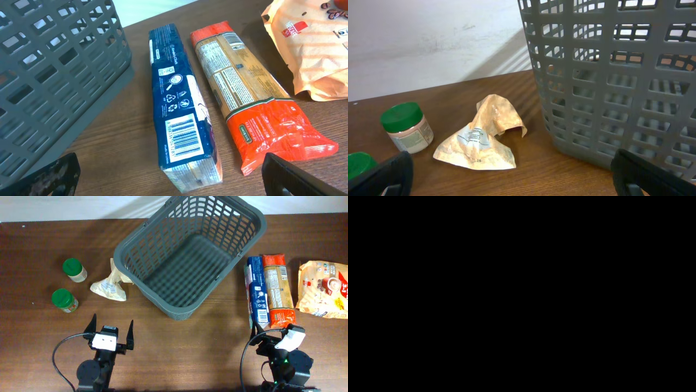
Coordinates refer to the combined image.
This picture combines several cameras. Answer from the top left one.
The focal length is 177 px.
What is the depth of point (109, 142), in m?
0.28
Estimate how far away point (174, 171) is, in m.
0.16
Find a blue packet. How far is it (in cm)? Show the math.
Location: (179, 114)
Edges: (153, 114), (204, 101)
Span in pixels = √((204 - 153)² + (114 - 101)²) = 53 px
True span ≈ 5.8 cm
Distance = focal length · true span / span in pixels = 177 · 5.8 / 53 = 19.4 cm
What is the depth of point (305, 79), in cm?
21.1
